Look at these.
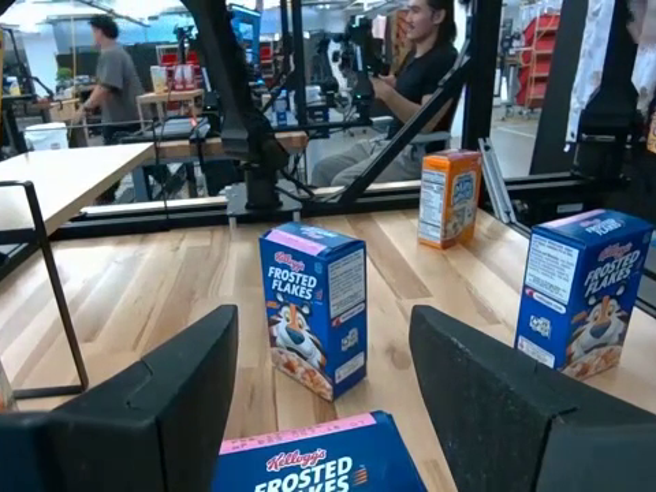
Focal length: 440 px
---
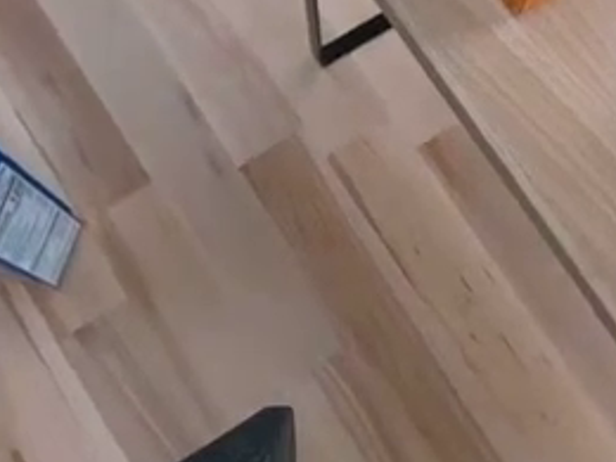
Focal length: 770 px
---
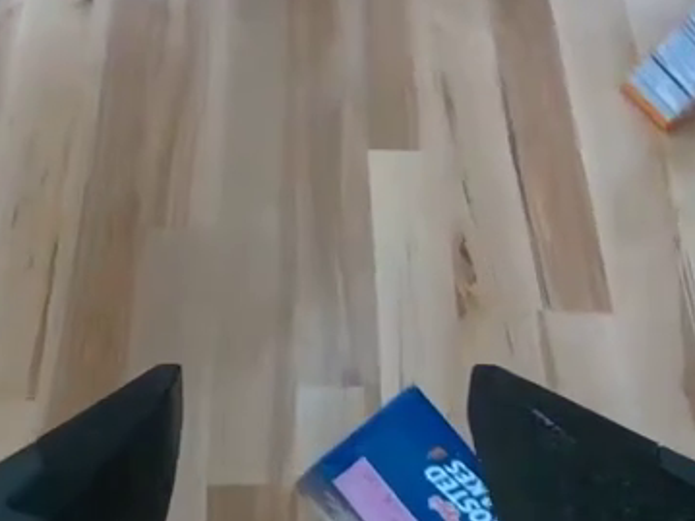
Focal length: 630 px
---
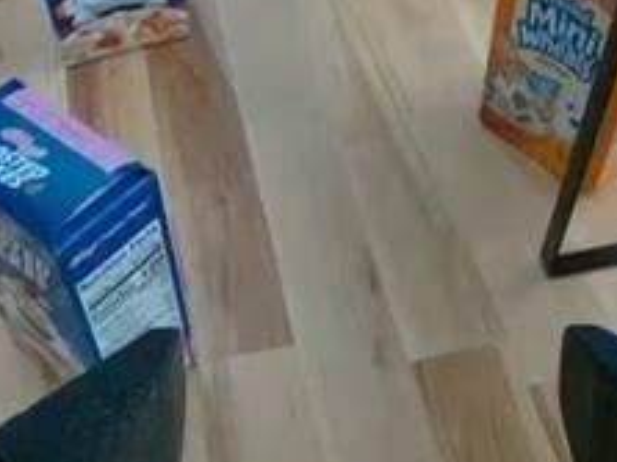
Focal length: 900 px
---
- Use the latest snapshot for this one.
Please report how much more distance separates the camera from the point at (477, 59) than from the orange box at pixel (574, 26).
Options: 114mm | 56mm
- 114mm
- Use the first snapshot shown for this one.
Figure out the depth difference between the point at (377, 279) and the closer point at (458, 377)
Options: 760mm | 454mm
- 454mm
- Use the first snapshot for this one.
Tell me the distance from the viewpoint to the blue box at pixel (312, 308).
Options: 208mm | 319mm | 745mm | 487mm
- 319mm
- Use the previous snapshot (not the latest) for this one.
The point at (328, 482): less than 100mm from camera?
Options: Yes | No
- No
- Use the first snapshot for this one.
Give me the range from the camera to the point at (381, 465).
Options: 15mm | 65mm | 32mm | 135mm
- 135mm
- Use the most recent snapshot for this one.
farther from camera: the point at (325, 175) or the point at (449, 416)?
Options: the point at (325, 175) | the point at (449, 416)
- the point at (325, 175)
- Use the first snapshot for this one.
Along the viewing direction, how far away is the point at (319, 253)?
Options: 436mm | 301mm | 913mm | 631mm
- 301mm
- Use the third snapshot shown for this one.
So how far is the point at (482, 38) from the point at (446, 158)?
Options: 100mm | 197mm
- 100mm
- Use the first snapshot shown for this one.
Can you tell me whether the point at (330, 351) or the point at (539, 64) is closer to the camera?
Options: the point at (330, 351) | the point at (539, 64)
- the point at (330, 351)
